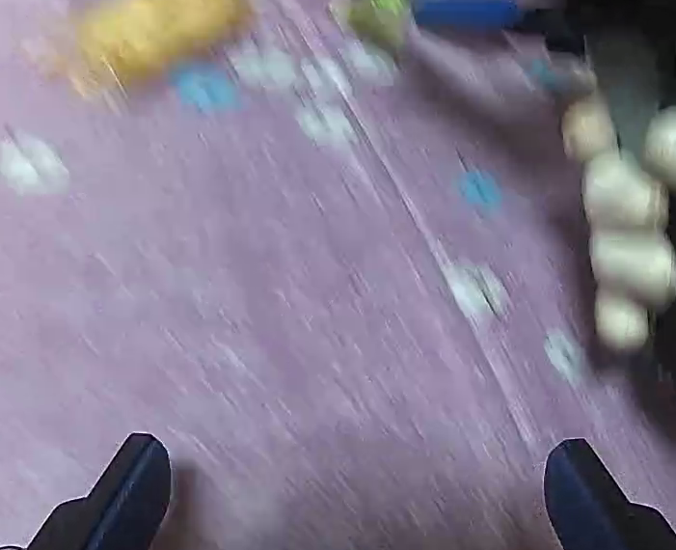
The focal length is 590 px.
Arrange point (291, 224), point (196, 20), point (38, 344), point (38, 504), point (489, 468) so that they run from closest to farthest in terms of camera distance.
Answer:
point (38, 504)
point (38, 344)
point (489, 468)
point (291, 224)
point (196, 20)

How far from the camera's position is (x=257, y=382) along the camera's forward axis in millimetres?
154

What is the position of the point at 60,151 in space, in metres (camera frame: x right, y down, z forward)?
(-0.089, -0.040, 0.174)

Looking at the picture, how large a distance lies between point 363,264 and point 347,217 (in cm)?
1.9

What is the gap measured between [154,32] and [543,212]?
16.8 centimetres

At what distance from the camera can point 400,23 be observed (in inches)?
10.64

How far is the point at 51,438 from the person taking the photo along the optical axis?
0.128m

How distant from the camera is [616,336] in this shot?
160 millimetres

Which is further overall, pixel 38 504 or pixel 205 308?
pixel 205 308

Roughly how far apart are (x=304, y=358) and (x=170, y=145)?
8.5 centimetres

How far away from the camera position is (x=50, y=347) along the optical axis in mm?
140

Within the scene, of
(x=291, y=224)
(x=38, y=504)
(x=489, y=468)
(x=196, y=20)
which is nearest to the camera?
(x=38, y=504)

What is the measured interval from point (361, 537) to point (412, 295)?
78 millimetres

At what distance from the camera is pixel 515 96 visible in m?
0.274

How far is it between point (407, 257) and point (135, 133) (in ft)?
0.327

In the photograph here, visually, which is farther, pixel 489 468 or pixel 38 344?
pixel 489 468

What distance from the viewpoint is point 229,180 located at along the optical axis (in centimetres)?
18.8

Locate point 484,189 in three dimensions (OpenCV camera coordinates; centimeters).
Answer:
(5.7, -3.4, 22.7)

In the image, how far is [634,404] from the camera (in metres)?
0.191

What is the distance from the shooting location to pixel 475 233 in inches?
8.29

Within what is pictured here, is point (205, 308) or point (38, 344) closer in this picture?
point (38, 344)

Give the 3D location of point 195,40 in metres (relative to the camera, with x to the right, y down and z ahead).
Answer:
(-0.055, -0.091, 0.213)

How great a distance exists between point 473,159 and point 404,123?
3.2 cm
